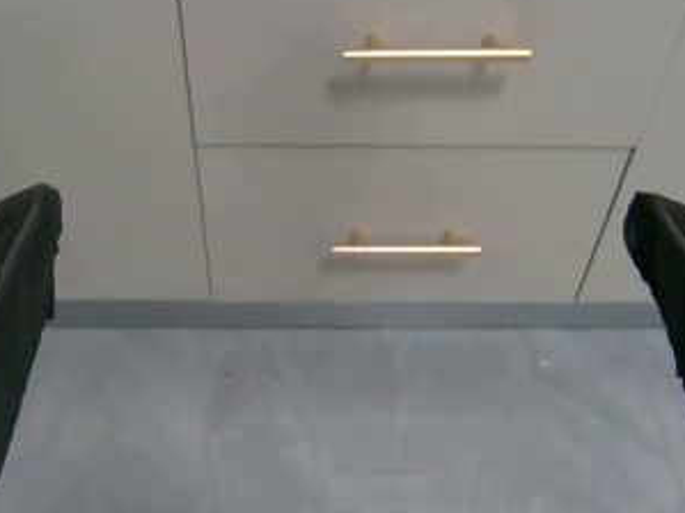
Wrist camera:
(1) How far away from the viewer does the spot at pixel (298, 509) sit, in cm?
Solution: 74.5 cm
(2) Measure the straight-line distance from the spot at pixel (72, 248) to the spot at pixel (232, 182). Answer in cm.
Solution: 19.2 cm
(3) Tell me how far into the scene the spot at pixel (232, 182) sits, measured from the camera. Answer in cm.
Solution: 70.0 cm
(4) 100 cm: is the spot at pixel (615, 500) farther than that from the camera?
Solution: no
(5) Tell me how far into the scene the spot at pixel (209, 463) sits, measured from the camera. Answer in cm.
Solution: 76.2 cm
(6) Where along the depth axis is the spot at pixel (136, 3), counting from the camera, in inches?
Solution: 22.1 in
